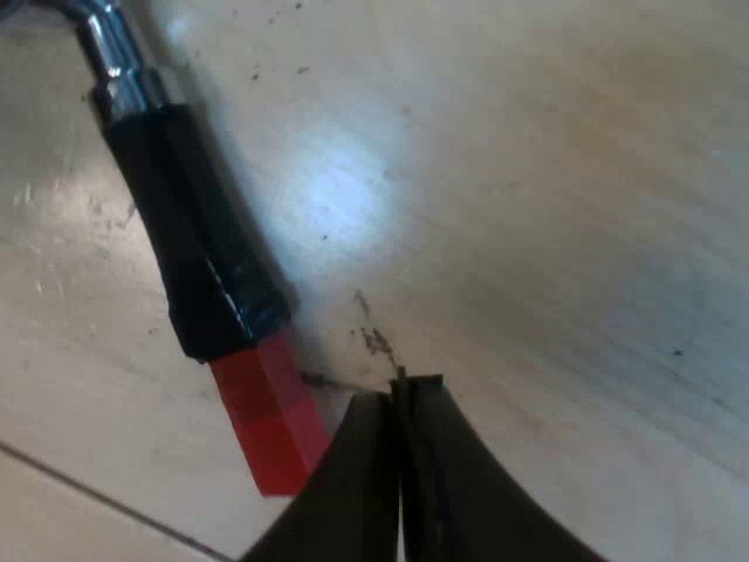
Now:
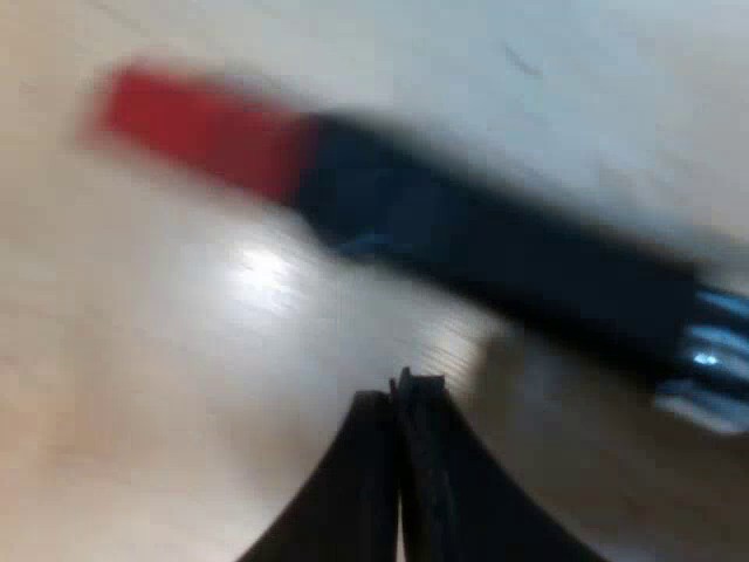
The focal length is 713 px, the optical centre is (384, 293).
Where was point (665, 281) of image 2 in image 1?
out of view
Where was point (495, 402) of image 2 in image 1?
out of view
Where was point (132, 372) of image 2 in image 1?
out of view
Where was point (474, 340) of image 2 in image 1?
out of view
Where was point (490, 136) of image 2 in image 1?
out of view
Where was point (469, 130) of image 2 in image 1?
out of view
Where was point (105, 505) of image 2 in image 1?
out of view
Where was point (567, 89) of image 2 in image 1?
out of view
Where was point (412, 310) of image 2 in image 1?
out of view
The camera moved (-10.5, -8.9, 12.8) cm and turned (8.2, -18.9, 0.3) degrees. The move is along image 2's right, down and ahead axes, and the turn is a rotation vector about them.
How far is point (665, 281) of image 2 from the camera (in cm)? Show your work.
In image 1: out of view, so can't triangulate
Depth ≈ 12.8 cm
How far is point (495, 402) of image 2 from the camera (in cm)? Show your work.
In image 1: out of view, so can't triangulate
Depth ≈ 14.2 cm
